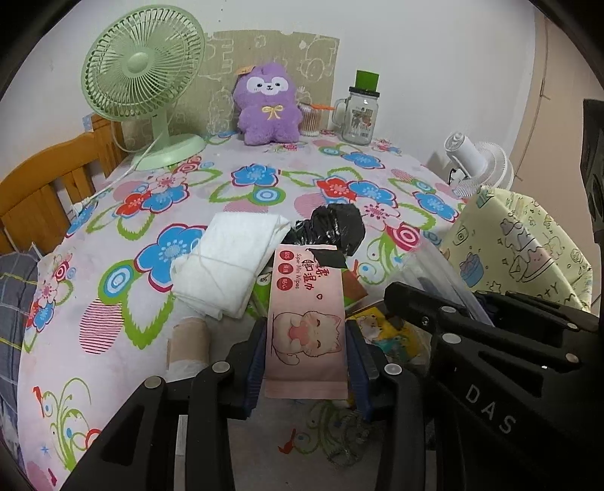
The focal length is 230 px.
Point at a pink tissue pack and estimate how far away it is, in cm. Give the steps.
Pixel: (305, 328)
Edges: (267, 321), (344, 321)
Span in the image = 344 - 267 = 77 px
Physical span: about 3.9 cm
Distance from the camera = focal length * physical span / span in the image = 230 * 3.9 / 77 = 11.6 cm
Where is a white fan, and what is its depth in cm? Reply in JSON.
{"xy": [483, 162], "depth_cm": 56.4}
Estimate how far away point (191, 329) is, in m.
0.140
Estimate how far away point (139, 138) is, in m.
0.419
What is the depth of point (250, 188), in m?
0.297
